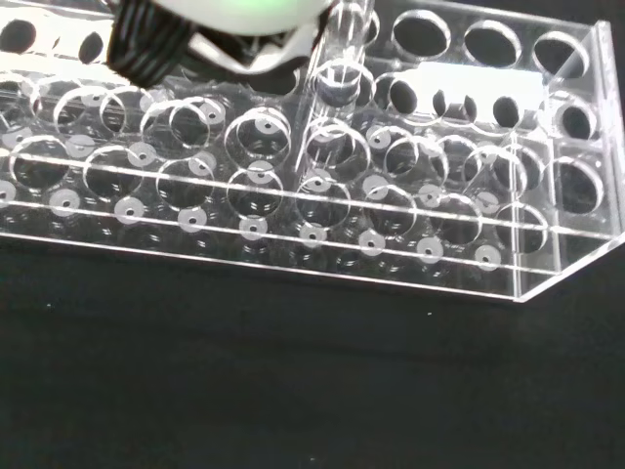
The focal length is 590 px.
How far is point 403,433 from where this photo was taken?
0.221 m

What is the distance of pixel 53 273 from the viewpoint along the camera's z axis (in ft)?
0.738

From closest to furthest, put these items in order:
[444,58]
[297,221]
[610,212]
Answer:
1. [610,212]
2. [444,58]
3. [297,221]

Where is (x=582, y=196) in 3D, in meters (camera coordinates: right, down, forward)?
(0.089, -0.013, 0.201)

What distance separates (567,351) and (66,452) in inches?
7.51

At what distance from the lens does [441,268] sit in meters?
0.243

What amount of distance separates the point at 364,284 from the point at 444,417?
58 mm

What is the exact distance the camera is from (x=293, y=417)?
0.713ft

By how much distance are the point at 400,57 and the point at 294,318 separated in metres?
0.104

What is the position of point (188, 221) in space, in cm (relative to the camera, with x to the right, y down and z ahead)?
(-5.0, -0.6, 23.5)

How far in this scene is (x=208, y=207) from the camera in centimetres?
23.6

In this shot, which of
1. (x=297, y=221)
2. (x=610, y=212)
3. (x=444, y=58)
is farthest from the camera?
(x=297, y=221)

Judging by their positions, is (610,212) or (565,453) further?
(565,453)

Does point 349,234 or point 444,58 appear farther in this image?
point 349,234

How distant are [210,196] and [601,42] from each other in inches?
5.98

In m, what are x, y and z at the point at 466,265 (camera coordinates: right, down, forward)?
(0.062, 0.012, 0.244)

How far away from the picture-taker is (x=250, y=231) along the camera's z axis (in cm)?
23.3

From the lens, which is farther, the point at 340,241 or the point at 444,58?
the point at 340,241

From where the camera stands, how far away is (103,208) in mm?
230

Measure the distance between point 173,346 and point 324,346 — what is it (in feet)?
0.185

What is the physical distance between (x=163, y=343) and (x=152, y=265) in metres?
0.031

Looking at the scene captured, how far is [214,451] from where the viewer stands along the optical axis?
209 mm

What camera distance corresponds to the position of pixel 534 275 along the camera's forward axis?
0.229 meters
